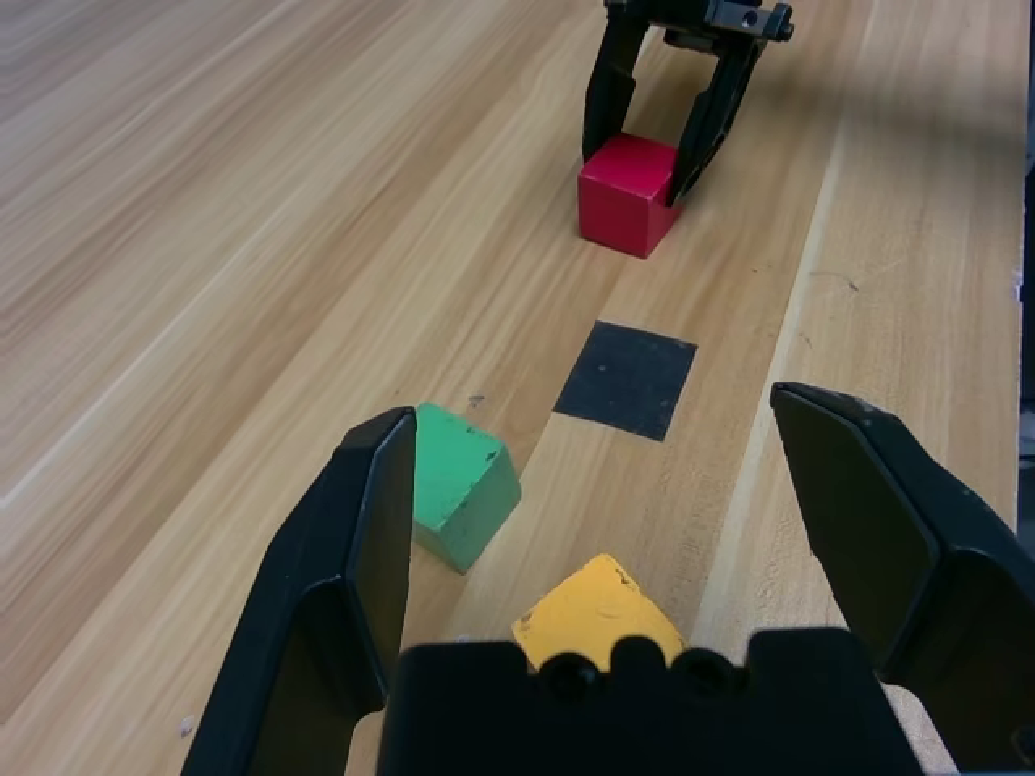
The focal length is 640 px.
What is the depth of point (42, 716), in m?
0.230
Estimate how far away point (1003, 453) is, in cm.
23.8
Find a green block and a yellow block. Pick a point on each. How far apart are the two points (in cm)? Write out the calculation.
Green block: pixel (458, 482), depth ≈ 22.3 cm
Yellow block: pixel (599, 607), depth ≈ 18.6 cm
Offset across the image ≈ 5.4 cm
Depth offset = 22.3 − 18.6 = 3.7 cm
Total distance = √(offset across the image² + depth offset²) = √(5.4² + 3.7²) = 6.5 cm
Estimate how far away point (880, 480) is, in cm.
8.6
